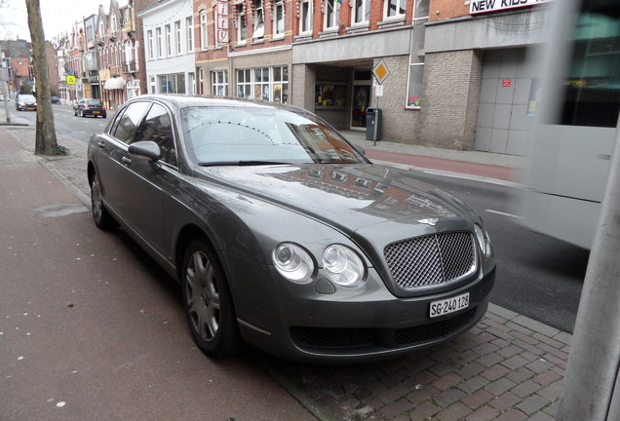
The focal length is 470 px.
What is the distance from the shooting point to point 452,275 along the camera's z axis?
279 centimetres

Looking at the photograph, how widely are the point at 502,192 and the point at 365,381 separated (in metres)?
8.15

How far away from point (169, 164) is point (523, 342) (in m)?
3.03

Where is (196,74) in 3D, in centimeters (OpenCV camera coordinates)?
(-923, -1105, 3831)

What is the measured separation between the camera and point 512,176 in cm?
1216

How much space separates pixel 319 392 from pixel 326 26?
24079 millimetres

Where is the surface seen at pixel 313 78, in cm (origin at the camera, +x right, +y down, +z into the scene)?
(19, -731, 2608)

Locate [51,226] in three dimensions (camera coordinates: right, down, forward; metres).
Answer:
(-3.45, 0.21, 6.28)

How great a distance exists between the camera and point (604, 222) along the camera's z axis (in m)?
1.88

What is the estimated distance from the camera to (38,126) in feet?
44.2

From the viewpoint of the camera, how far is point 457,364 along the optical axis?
3141 mm

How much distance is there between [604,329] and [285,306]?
4.76 ft

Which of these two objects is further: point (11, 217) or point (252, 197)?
point (11, 217)

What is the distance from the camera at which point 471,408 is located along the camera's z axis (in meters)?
2.69

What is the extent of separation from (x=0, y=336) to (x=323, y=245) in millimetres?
2569

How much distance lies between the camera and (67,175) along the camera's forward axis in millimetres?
10273

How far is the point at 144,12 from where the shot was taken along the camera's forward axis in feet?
151

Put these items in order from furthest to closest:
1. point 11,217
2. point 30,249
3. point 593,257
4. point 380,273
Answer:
1. point 11,217
2. point 30,249
3. point 380,273
4. point 593,257

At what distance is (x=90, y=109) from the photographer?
40.3 metres

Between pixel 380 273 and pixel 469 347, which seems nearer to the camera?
pixel 380 273

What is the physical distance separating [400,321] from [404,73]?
62.2ft

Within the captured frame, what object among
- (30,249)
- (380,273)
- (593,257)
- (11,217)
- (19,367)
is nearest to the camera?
(593,257)
